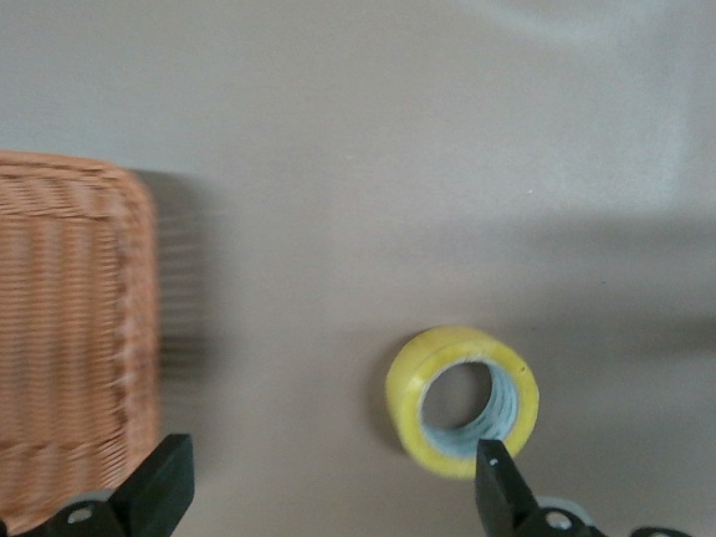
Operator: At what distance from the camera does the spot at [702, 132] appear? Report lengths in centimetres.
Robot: ~40.7 cm
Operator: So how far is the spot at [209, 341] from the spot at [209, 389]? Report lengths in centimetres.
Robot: ~3.9 cm
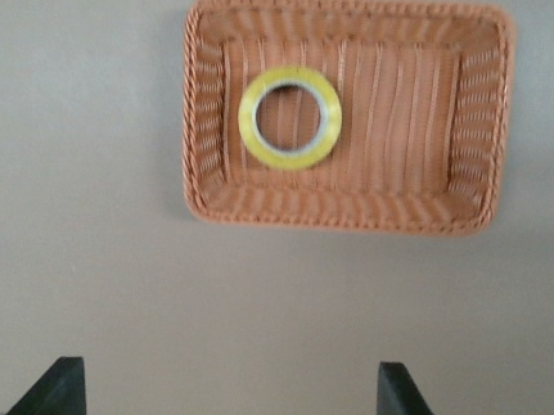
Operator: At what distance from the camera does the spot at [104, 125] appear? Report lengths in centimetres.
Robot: ~59.9 cm
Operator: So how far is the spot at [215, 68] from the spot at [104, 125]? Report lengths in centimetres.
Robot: ~15.4 cm
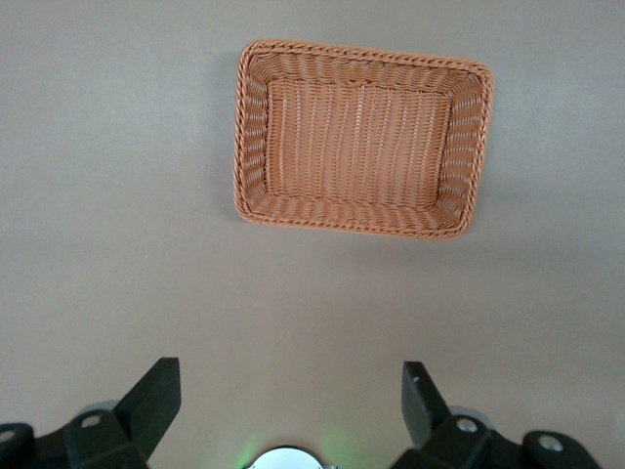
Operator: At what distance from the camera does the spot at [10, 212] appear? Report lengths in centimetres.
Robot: ~59.9 cm
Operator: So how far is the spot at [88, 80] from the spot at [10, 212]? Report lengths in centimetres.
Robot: ~24.9 cm
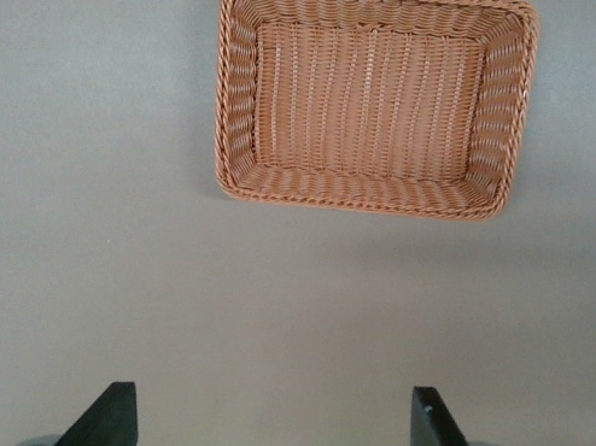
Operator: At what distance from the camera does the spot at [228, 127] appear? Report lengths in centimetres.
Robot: ~54.0 cm
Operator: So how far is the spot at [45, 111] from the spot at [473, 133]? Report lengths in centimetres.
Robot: ~53.8 cm
